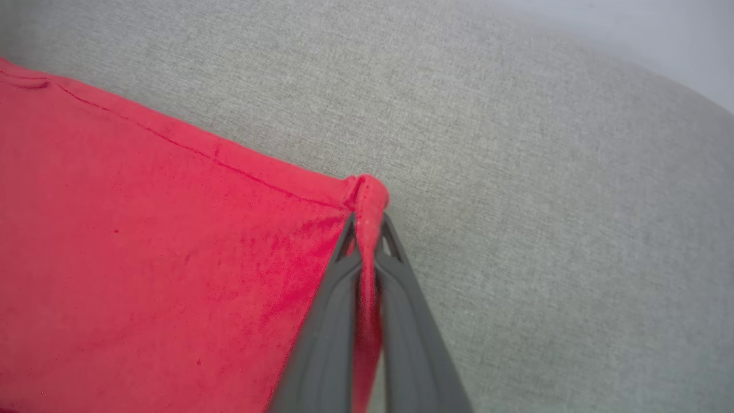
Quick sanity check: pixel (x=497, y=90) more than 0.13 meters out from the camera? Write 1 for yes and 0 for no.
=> 1
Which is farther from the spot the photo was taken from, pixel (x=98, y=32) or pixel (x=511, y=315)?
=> pixel (x=98, y=32)
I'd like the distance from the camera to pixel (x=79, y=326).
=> approx. 0.122 meters
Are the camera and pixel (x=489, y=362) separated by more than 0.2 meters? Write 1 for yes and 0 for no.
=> 0
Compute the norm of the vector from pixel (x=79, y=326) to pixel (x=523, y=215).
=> approx. 0.231 meters
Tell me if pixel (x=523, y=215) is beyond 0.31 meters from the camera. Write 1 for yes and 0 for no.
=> 0
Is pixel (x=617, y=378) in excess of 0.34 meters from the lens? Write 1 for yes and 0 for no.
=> 0
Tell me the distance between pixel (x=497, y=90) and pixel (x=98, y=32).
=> approx. 0.264 meters
